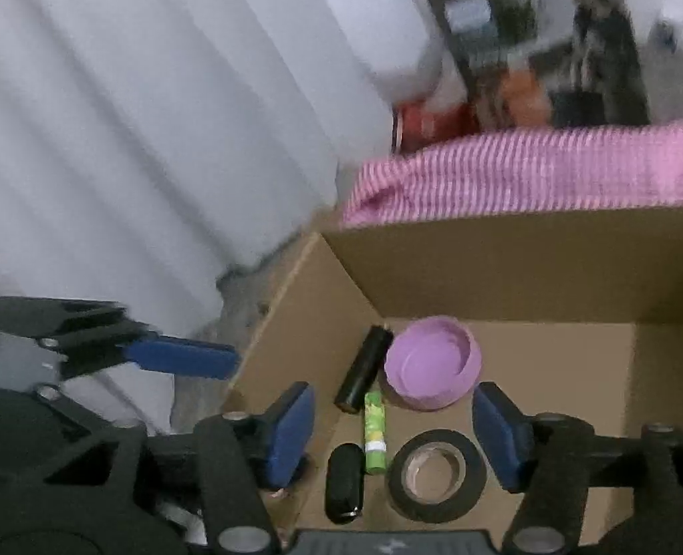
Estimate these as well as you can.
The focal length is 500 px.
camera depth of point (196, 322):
1441 mm
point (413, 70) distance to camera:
1641 mm
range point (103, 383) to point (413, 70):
1393 mm
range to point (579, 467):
74 mm
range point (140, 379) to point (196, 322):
283 mm
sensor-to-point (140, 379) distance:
1208 mm
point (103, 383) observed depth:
1110 mm
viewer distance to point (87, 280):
1141 mm
